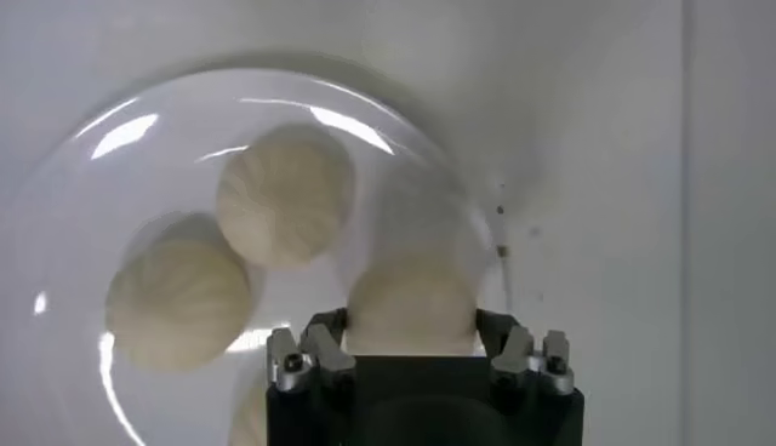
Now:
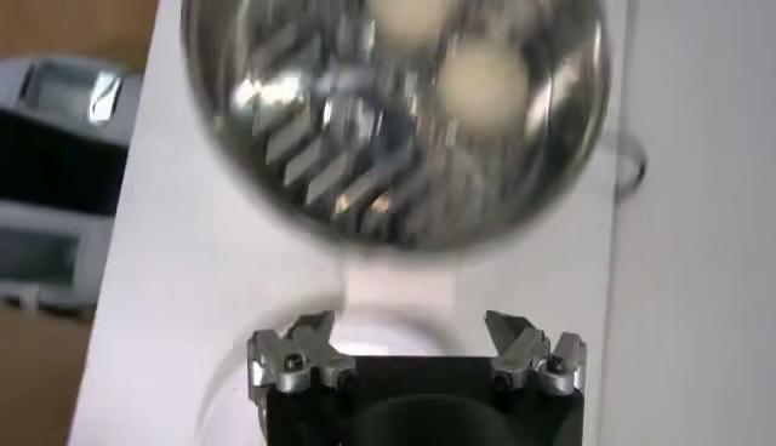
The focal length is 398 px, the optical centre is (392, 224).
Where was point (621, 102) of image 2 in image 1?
out of view
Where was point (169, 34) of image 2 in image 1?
out of view
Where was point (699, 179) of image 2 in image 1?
out of view
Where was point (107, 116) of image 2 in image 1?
out of view
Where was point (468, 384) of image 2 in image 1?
on the gripper
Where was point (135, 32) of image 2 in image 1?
out of view
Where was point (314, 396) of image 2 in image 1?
on the gripper
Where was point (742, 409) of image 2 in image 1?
out of view
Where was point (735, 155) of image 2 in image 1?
out of view
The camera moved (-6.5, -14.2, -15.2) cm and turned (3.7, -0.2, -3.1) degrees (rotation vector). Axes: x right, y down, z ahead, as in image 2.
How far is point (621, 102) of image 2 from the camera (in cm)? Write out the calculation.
In image 1: out of view, so can't triangulate
Depth ≈ 51.6 cm
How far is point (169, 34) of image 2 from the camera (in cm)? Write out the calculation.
In image 1: out of view, so can't triangulate
Depth ≈ 44.6 cm
